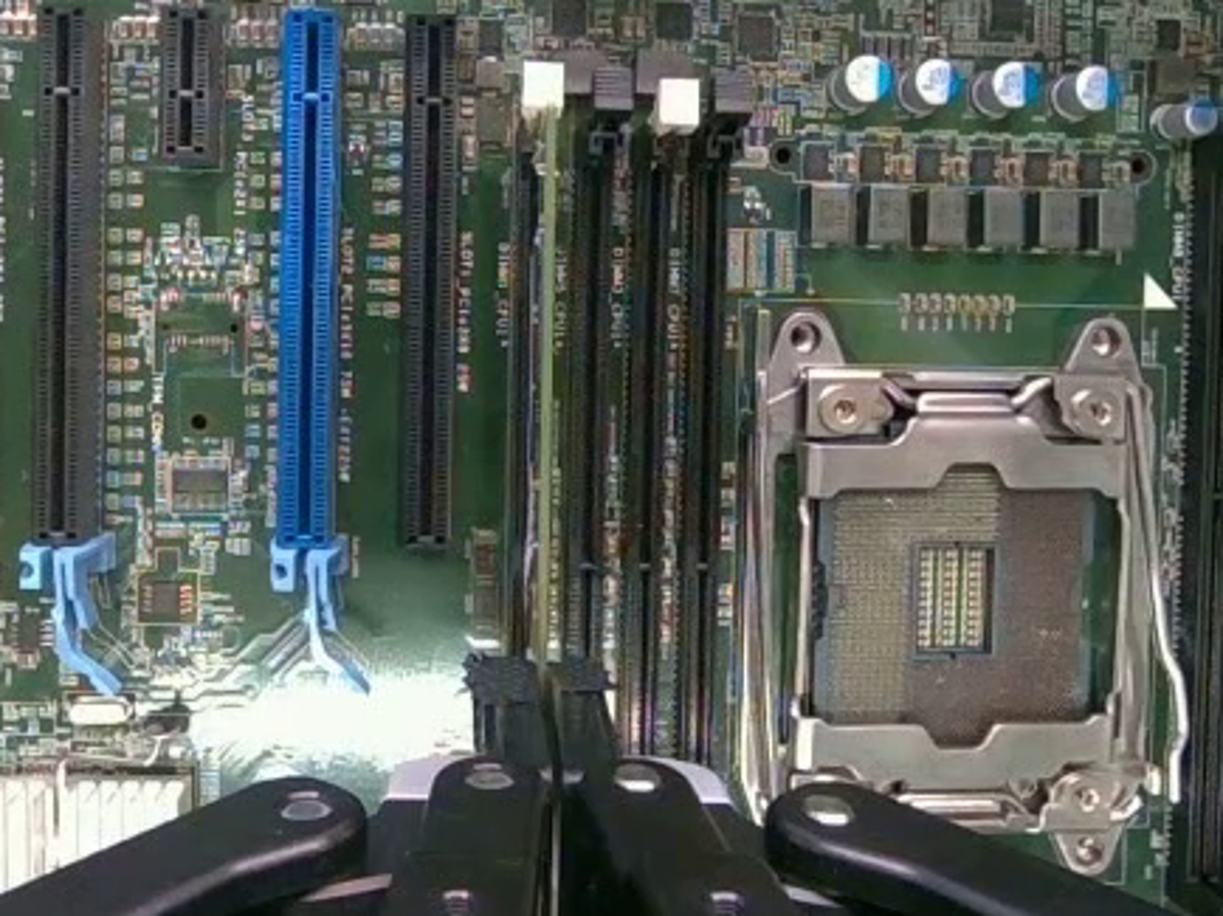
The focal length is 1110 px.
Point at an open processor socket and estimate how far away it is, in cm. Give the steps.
Pixel: (962, 556)
Edges: (741, 584), (1164, 596)
Size in pixels = √((1164 − 741)² + (596 − 584)²) = 423 px
Physical size ≈ 7.8 cm
Distance = focal length × physical size ÷ size in pixels = 1110 × 7.8 ÷ 423 = 20.5 cm
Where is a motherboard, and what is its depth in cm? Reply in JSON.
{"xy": [204, 317], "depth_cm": 19.4}
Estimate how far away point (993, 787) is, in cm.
19.9
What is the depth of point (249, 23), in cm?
19.4
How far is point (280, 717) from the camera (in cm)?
19.6
